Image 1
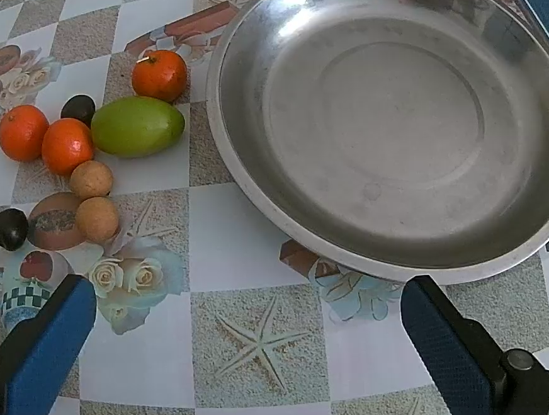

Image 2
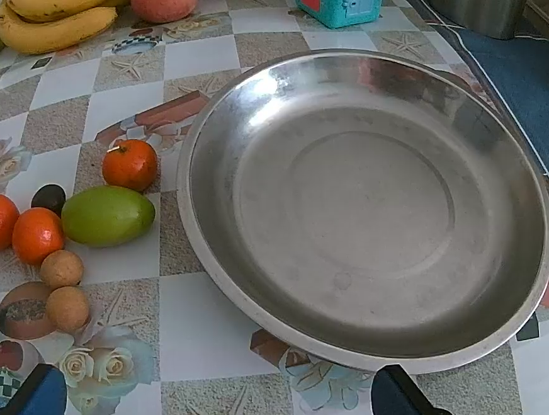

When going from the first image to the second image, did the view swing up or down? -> up
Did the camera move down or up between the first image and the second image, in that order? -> up
